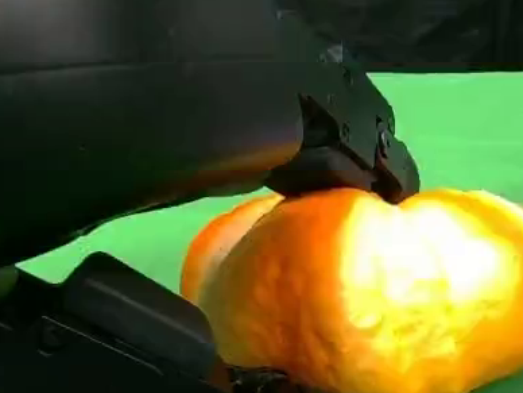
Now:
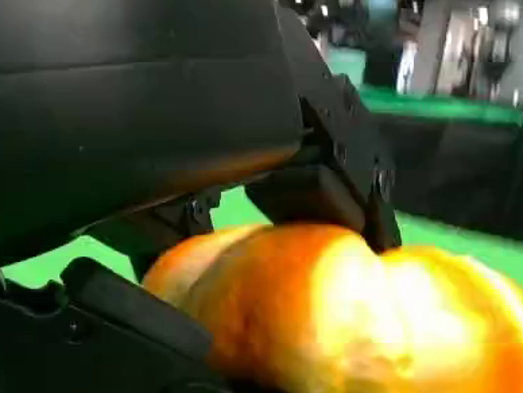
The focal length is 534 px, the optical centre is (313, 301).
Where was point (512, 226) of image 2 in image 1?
[512, 57]
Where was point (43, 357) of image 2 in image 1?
on the gripper
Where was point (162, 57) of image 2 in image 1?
on the gripper
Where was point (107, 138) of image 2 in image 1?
on the gripper
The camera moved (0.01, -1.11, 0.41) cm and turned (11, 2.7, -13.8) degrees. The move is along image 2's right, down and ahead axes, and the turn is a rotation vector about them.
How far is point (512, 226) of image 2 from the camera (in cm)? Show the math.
In image 1: (512, 57)
Lens distortion: small
With the camera's turn undone = (512, 57) rotated by (-11, -2.7, 13.8) degrees = (510, 221)
Parallax in y = 221 - 226 = -5 px, too small to triangulate
Estimated depth ≈ 83.5 cm
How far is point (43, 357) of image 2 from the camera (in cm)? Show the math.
In image 1: it moves with the camera, so can't triangulate
Estimated depth ≈ 7.6 cm
